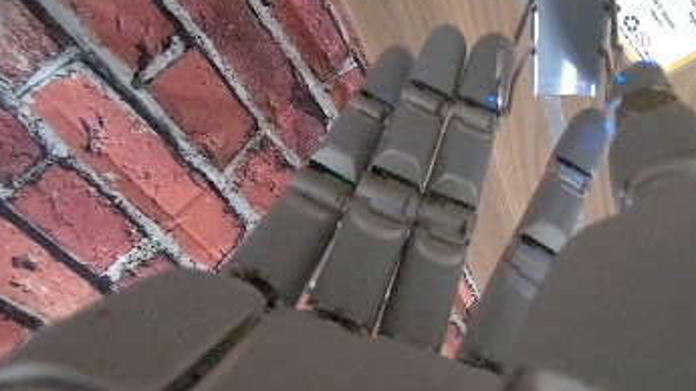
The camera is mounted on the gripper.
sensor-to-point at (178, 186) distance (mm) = 452
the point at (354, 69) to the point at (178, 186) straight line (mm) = 234
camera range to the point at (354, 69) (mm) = 558
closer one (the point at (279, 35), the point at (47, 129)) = point at (47, 129)
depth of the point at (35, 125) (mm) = 413
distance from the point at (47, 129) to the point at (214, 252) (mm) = 155
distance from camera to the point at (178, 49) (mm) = 437
